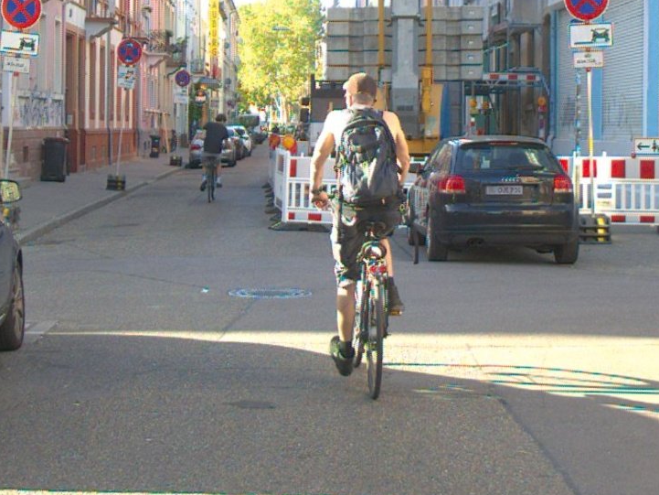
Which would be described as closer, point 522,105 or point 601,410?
point 601,410

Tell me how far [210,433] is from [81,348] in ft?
9.89

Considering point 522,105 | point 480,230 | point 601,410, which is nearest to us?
point 601,410

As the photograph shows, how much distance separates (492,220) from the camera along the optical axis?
16691 mm

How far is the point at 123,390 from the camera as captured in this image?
341 inches

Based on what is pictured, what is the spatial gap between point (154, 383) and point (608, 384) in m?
2.76

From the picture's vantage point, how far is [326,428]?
753cm

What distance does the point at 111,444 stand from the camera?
7225 millimetres

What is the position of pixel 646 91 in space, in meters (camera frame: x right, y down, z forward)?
(5.17, -2.43, 24.04)

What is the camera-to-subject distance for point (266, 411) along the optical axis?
8001mm

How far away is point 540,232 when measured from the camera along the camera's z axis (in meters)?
16.8

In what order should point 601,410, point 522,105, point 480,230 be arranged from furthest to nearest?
1. point 522,105
2. point 480,230
3. point 601,410

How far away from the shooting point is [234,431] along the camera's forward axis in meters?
7.39

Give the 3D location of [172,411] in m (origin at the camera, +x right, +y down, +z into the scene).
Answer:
(-0.85, 0.84, 8.07)

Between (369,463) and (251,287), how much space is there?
7352 millimetres

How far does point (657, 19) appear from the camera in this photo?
23.6 metres

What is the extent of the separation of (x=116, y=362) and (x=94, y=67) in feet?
125

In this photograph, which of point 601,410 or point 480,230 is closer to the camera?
point 601,410

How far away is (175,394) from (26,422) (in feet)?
3.82

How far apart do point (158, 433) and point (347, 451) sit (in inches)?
37.1

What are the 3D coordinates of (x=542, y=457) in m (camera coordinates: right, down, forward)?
(1.01, 0.94, 7.13)

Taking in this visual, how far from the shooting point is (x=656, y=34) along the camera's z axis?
23.6 meters
